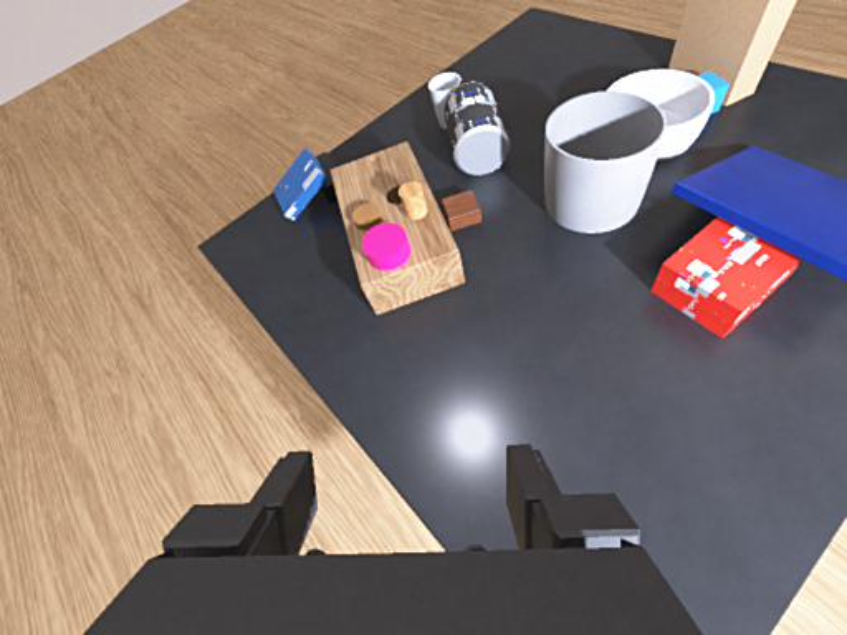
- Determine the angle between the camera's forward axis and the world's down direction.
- approximately 34°
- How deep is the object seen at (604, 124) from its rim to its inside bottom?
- approximately 9.5 cm
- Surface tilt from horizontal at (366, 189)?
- approximately 0°
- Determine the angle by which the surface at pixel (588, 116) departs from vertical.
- approximately 0°
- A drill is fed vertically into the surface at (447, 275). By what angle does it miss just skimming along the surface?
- approximately 0°
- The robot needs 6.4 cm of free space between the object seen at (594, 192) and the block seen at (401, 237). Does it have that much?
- yes
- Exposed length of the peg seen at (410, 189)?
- approximately 3.2 cm
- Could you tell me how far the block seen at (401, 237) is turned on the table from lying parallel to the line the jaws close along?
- approximately 75°
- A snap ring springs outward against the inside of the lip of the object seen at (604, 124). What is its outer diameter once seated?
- approximately 11.0 cm
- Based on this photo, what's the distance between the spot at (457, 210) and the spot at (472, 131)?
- approximately 10.0 cm
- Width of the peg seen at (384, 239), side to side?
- approximately 4.9 cm
